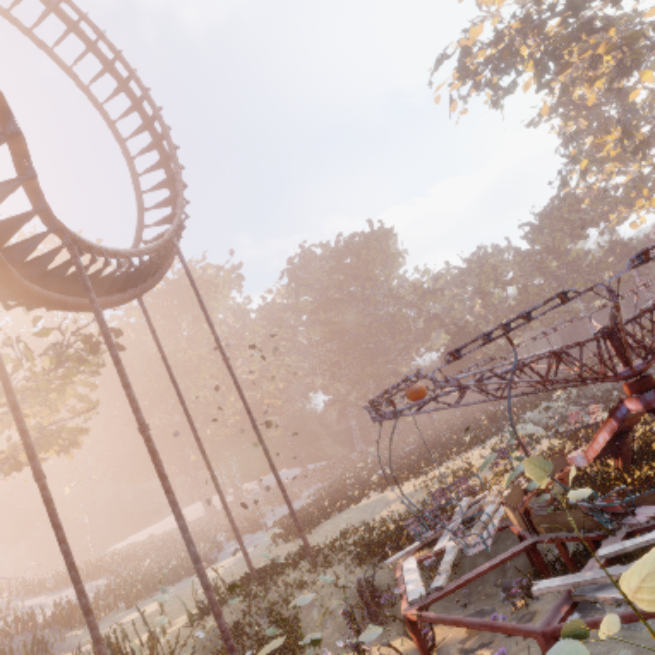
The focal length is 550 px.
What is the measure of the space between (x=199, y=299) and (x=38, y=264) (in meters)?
8.12

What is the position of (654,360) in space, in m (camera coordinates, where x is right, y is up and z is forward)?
(6.03, -0.64, 10.10)

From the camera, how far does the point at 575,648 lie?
335 centimetres

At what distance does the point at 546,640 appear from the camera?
6043mm

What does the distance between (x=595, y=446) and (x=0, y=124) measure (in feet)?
44.9

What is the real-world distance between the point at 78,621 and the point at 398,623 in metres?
23.0

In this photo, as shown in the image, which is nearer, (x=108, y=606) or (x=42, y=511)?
(x=108, y=606)

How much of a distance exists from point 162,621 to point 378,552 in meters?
5.95

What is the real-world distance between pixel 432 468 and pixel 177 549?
2796cm

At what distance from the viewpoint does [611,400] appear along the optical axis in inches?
1078

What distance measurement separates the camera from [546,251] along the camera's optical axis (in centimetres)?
6499

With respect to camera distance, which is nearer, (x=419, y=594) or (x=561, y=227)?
(x=419, y=594)

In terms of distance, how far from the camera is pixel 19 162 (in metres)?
8.43

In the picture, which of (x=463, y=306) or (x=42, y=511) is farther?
(x=463, y=306)

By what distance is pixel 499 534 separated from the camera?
12890 millimetres

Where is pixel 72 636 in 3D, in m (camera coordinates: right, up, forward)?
(-11.65, -14.22, 24.54)

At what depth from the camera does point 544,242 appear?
2500 inches

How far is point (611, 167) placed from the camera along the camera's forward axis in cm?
5522

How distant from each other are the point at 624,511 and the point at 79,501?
214 ft

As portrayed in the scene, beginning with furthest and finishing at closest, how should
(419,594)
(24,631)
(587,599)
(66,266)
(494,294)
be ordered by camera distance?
(494,294), (24,631), (66,266), (419,594), (587,599)

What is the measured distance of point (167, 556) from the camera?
42.1m

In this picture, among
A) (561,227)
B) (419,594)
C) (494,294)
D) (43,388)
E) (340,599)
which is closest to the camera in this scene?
(419,594)

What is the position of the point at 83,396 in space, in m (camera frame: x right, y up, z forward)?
(-12.77, -3.70, 28.58)
